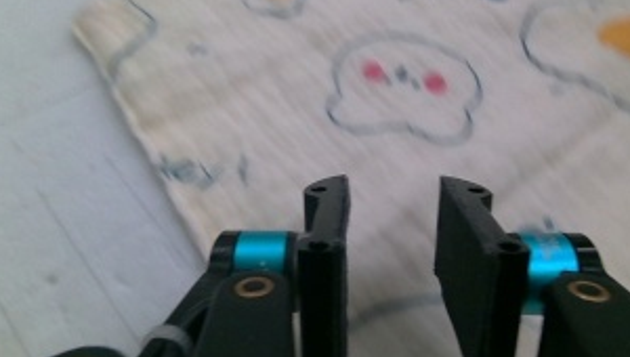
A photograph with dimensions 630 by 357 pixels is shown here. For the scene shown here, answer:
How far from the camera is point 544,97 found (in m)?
0.16

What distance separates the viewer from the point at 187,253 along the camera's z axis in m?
0.12

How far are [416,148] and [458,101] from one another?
0.090ft

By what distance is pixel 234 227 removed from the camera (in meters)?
0.13

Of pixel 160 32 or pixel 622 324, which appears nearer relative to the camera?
pixel 622 324

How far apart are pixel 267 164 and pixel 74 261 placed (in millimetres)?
57

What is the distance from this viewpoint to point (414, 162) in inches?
5.56

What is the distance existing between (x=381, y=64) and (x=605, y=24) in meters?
0.10

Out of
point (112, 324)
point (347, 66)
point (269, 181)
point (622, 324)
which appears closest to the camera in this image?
point (622, 324)

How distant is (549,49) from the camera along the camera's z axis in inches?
6.88

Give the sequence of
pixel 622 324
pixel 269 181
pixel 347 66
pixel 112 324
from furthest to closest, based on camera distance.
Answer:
pixel 347 66 → pixel 269 181 → pixel 112 324 → pixel 622 324

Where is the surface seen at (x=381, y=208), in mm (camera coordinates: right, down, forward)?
(19, 9, 131)

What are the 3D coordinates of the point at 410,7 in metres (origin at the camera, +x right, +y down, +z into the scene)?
(0.039, -0.070, 0.186)

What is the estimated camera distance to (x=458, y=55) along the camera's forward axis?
17.0 centimetres

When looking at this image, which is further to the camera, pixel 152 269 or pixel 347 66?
pixel 347 66

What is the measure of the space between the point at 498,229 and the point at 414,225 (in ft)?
0.17

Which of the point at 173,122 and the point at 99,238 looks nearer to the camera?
the point at 99,238

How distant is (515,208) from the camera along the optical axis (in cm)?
13.3

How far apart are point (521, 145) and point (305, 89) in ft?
0.25

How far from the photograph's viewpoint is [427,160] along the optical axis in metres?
0.14

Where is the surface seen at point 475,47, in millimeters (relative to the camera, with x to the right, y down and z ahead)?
(62, -51, 173)

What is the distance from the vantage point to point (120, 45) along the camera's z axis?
16.6 cm

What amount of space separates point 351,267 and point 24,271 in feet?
0.27
